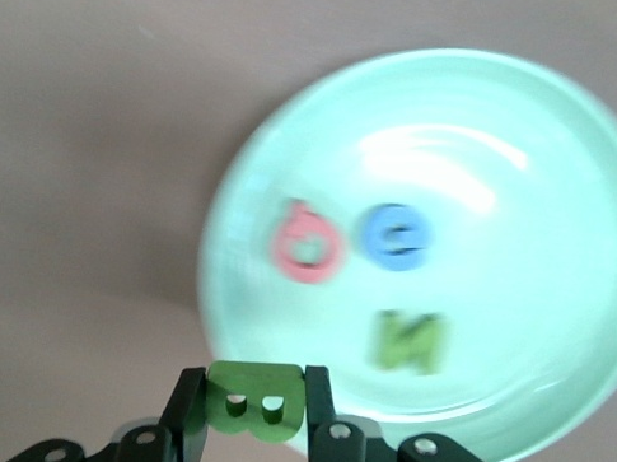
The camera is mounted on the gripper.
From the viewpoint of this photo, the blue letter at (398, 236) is 0.229 m away.
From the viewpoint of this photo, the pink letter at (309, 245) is 0.228 m away.
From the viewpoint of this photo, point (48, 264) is 0.231 m away.
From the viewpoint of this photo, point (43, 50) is 0.208 m away.
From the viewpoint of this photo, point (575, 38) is 0.219 m away.
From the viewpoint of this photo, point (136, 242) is 0.230 m away.
